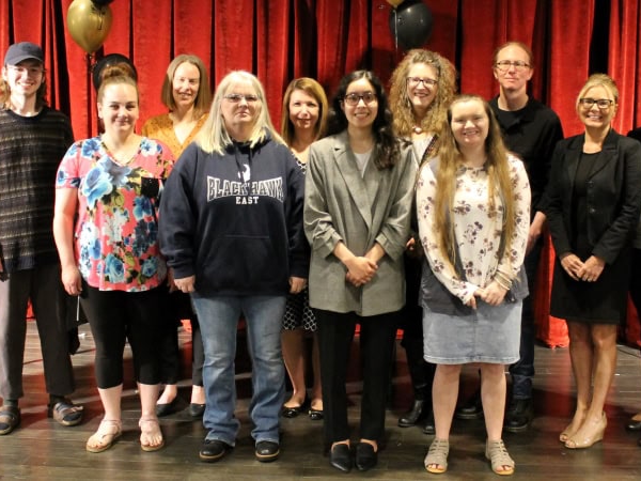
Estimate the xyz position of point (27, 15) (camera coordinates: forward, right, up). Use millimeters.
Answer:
(4878, -1963, 1510)

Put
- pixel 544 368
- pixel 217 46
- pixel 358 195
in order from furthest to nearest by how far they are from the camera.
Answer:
pixel 217 46, pixel 544 368, pixel 358 195

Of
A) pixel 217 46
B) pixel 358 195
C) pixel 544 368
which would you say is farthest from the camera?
pixel 217 46

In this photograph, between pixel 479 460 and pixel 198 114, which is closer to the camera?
pixel 479 460

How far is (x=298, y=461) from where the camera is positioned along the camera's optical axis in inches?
110

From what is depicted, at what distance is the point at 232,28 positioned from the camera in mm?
4597

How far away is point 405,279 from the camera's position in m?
2.76

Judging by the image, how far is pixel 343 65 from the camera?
14.8 ft

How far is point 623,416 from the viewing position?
3170 mm

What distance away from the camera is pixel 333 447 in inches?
108

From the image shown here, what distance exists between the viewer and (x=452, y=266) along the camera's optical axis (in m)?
2.55

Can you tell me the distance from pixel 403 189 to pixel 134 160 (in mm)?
1039

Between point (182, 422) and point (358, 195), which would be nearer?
point (358, 195)

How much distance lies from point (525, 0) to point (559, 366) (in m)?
2.17

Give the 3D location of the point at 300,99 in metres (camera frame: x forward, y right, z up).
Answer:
(3.13, -0.09, 0.62)

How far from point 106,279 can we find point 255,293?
1.87 feet

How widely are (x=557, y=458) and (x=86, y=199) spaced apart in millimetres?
2089

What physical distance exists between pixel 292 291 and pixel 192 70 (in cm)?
121

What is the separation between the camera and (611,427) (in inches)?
120

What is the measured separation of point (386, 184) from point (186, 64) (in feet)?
4.08

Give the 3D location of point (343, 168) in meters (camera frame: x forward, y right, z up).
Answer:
(2.61, 0.09, 0.27)

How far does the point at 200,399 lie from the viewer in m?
3.32
